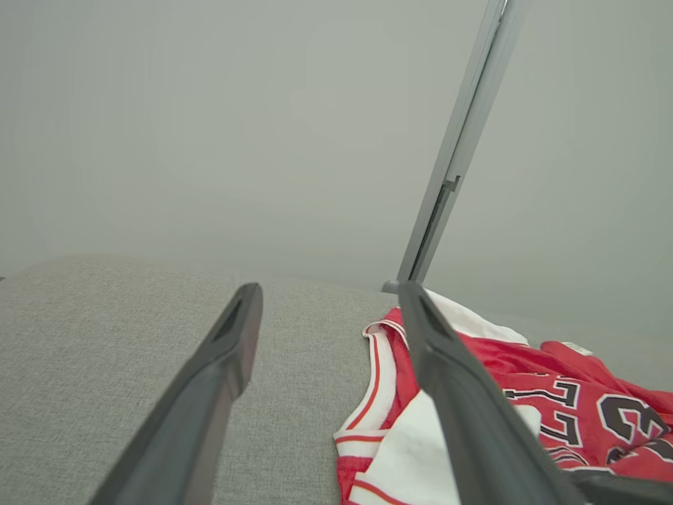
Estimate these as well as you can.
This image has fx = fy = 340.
What depth does the camera see the point at (375, 442) at? Use centimetres. Round it.
=> Maybe 22 centimeters.
In the actual world, the point at (559, 202) is how far from the point at (303, 270)? Use centimetres. Round it.
=> Around 59 centimeters.
From where this photo was taken, how far away is the point at (303, 270)? Use centimetres. Round it.
=> I'd estimate 80 centimeters.
Give the range difference of the point at (385, 212) relative to the point at (453, 61). Use centimetres. Round it.
=> Close to 11 centimeters.
Tell me the distance from the viewpoint to the point at (144, 69). Use centimetres. Round it.
=> It's roughly 62 centimeters from the lens.
200 centimeters: is the point at (559, 202) farther than that from the camera? Answer yes or no.
=> no
Tell me how far into the scene the point at (55, 482) sits, measured from the camera. Use centimetres. Round it.
=> Roughly 17 centimeters from the viewpoint.
